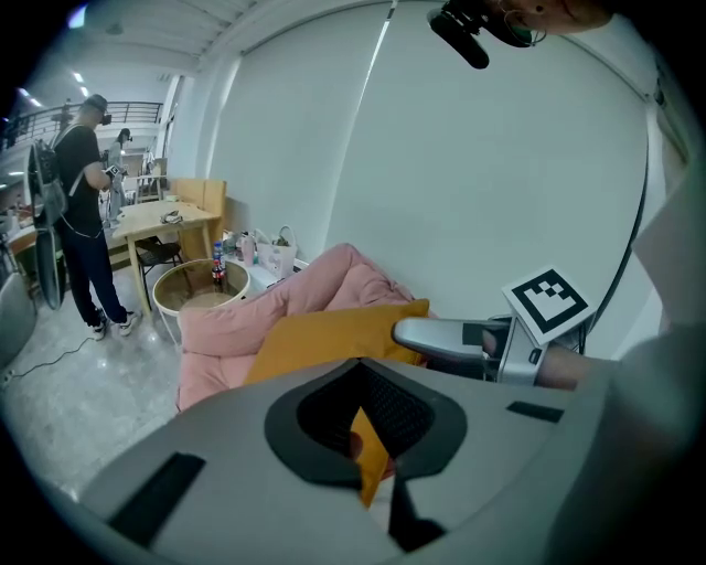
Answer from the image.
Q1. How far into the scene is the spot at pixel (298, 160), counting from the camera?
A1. I'd estimate 34.0 inches.

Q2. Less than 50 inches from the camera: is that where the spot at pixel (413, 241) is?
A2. yes

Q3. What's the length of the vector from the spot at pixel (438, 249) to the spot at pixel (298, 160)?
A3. Around 37.4 inches.

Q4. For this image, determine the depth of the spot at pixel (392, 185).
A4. 27.6 inches.

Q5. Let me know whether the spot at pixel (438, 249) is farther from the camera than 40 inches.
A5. no

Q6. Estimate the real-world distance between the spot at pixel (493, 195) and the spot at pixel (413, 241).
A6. The distance is about 16.2 inches.

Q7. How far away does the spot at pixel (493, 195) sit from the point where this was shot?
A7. It's about 21.1 inches away.

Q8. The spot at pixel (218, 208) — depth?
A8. It's about 39.7 inches away.

